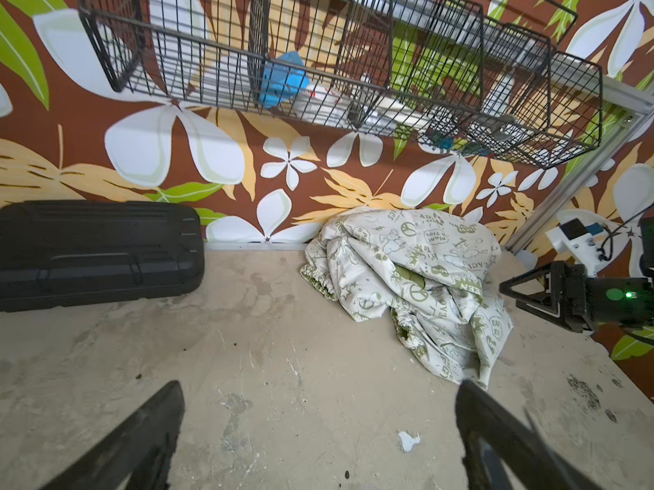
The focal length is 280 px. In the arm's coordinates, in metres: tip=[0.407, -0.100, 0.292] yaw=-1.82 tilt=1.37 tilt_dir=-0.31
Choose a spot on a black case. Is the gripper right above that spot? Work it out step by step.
Black case: pixel (50, 254)
Going straight down, the gripper lands: below the image
Gap right in the image ~ -0.278 m
Gap up in the image ~ 0.206 m
Image right, in the arm's axes = (cos(yaw), sin(yaw)) = (cos(-1.82), sin(-1.82)) = (-0.247, -0.969)
Image up, in the arm's axes = (-sin(yaw), cos(yaw)) = (0.969, -0.247)
Move = gap right * image right + gap up * image up = -0.278 * (-0.247, -0.969) + 0.206 * (0.969, -0.247) = (0.268, 0.219) m
Goal = tip + move = (0.407, -0.100) + (0.268, 0.219) = (0.675, 0.119) m
Length of the move = sqrt(0.268**2 + 0.219**2) = 0.346 m
Lined up (within 0.02 m)? 0.346 >= 0.02, so no
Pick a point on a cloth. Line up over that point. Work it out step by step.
Cloth: pixel (409, 261)
Going straight down, the gripper lands: below the image
Gap right in the image ~ 0.207 m
Gap up in the image ~ 0.303 m
Image right, in the arm's axes = (cos(yaw), sin(yaw)) = (cos(-1.82), sin(-1.82)) = (-0.247, -0.969)
Image up, in the arm's axes = (-sin(yaw), cos(yaw)) = (0.969, -0.247)
Move = gap right * image right + gap up * image up = 0.207 * (-0.247, -0.969) + 0.303 * (0.969, -0.247) = (0.242, -0.275) m
Goal = tip + move = (0.407, -0.100) + (0.242, -0.275) = (0.649, -0.375) m
Length of the move = sqrt(0.242**2 + (-0.275)**2) = 0.366 m
Lined up already (within 0.02 m)? 0.366 >= 0.02, so no
